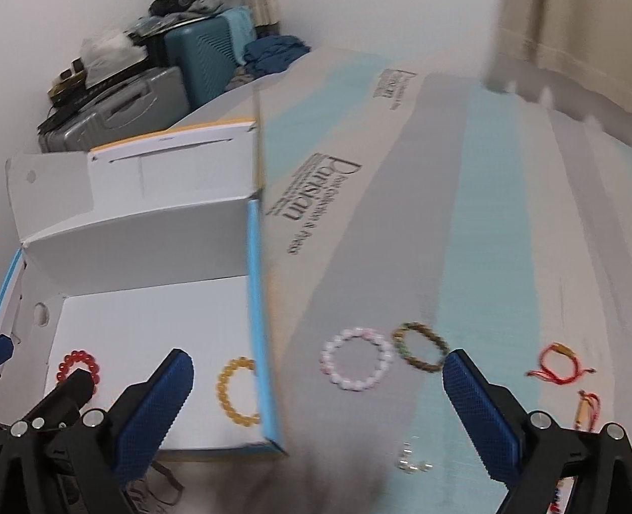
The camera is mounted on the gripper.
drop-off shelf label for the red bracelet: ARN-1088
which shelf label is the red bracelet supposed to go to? it's supposed to go to the shelf labelled ARN-1088.
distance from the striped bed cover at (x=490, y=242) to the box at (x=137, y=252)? That's roughly 49.0 cm.
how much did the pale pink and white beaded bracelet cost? can't tell from the photo
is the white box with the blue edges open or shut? it's open
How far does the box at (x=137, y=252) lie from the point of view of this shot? That's 32.7 cm.
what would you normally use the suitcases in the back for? packing stuff for travel
